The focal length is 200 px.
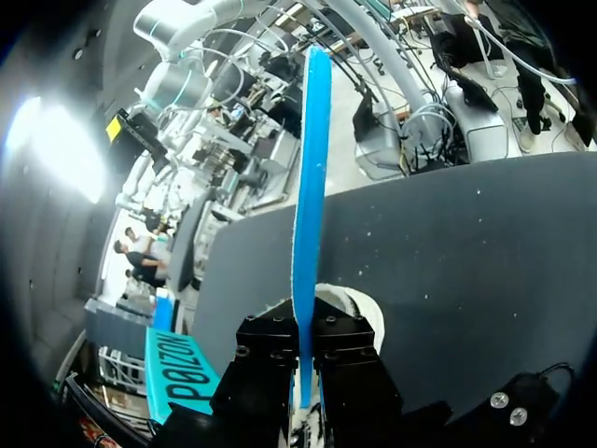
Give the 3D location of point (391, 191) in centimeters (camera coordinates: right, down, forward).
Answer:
(9.8, -4.3, 20.4)

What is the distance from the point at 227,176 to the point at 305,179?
3.214m

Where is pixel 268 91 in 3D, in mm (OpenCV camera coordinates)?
(-404, -1547, 1794)

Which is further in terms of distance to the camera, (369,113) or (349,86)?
(349,86)

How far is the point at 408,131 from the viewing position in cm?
69.5

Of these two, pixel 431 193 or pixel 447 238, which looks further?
pixel 431 193

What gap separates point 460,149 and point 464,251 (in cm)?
91.3

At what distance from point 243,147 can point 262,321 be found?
216.2 centimetres

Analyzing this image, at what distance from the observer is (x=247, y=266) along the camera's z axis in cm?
37.1

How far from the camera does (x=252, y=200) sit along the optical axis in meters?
2.243

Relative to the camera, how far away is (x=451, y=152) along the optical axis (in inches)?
27.60

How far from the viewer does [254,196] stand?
224.7 centimetres

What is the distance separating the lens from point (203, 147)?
3077mm

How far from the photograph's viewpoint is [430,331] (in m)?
0.121

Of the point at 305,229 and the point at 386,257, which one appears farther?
the point at 386,257

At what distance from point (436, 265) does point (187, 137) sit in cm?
194.0

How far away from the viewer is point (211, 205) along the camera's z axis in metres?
1.158
